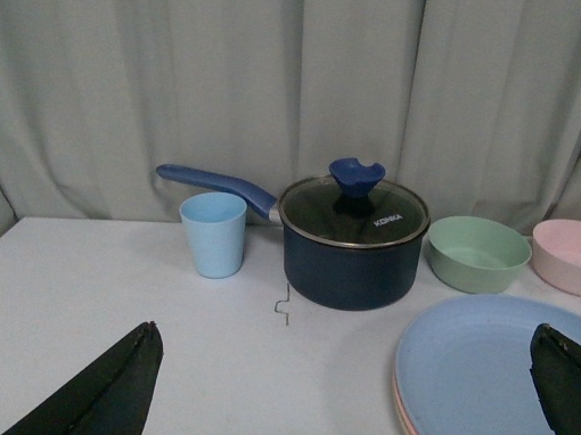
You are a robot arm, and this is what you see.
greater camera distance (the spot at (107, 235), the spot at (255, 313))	the spot at (107, 235)
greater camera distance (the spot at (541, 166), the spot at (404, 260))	the spot at (541, 166)
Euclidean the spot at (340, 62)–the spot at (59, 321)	416mm
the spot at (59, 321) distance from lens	483mm
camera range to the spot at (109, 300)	514mm
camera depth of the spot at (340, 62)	511mm
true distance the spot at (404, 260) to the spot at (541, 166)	254mm
